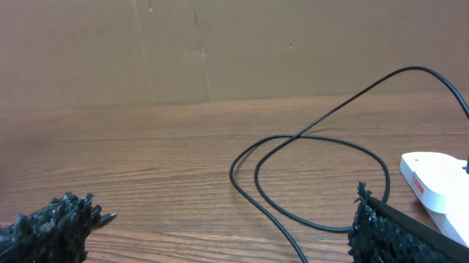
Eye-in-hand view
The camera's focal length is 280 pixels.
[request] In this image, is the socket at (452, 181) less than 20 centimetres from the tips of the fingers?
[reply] nope
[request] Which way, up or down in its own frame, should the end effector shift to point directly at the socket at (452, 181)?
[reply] down
